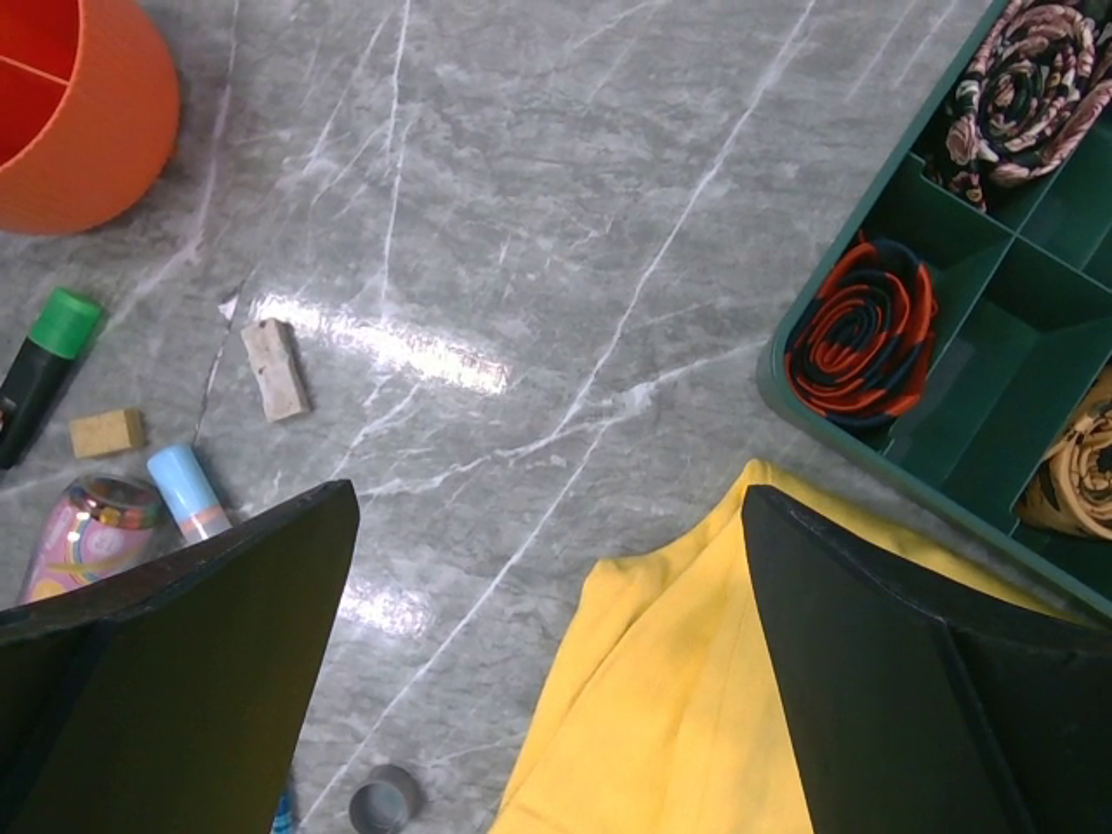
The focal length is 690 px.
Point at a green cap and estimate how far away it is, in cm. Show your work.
Pixel: (63, 329)
Edges: (52, 351), (80, 295)
Size in pixels = sqrt((80 - 52)**2 + (351 - 295)**2) = 63 px
Actual size ~ 3.4 cm
Distance from the camera = focal length * actual size / size in pixels = 690 * 3.4 / 63 = 37.2 cm
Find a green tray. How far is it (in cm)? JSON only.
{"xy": [1020, 270], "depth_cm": 30.8}
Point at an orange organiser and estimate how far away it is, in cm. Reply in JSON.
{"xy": [91, 103], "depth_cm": 30.2}
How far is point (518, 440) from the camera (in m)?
0.366
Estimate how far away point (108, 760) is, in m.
0.072
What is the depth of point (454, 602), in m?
0.365
